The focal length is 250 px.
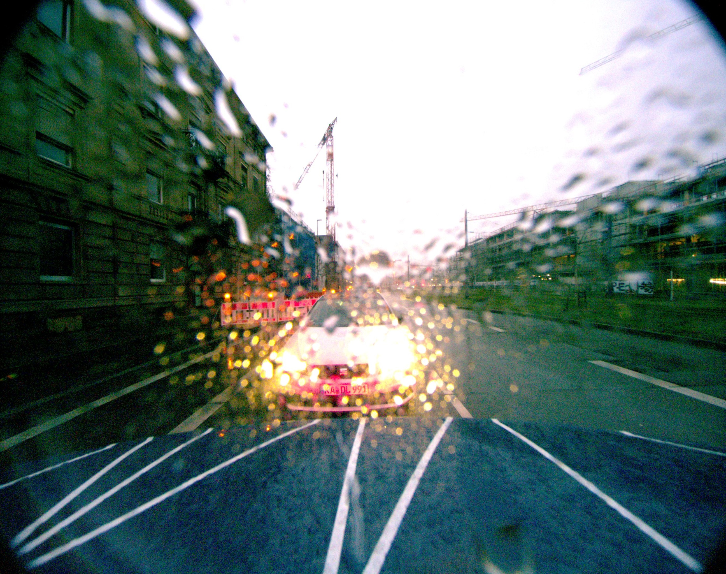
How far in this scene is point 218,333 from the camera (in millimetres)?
9749

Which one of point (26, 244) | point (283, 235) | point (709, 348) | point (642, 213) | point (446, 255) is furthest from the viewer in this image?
point (642, 213)

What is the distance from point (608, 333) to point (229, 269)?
1946 cm

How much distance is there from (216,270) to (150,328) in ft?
21.7

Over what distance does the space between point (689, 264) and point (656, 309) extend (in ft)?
115

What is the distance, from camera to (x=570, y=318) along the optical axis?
10.5 metres

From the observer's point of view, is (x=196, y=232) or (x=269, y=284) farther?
(x=269, y=284)

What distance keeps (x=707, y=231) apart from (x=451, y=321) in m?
47.5

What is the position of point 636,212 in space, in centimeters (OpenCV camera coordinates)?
(4776, -1351, 4479)

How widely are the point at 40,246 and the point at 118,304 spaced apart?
8.95ft

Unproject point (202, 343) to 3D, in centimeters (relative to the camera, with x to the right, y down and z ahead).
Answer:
(-508, 169, 799)

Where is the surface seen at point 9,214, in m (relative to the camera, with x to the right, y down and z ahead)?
(-9.41, -1.99, 6.77)

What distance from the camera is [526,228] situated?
7465 centimetres

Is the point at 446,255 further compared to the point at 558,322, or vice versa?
the point at 446,255

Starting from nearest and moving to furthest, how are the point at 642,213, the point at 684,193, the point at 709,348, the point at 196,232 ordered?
the point at 709,348, the point at 196,232, the point at 684,193, the point at 642,213

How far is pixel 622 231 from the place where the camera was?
46147 mm

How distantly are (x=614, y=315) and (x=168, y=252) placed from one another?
21456 mm

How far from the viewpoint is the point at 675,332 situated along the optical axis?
7.58 meters

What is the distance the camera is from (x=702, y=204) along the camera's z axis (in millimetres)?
35029

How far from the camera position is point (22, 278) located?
23.0 feet

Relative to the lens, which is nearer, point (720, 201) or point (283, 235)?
point (283, 235)

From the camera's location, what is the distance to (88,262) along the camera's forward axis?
8691 mm

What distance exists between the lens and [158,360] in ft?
20.3
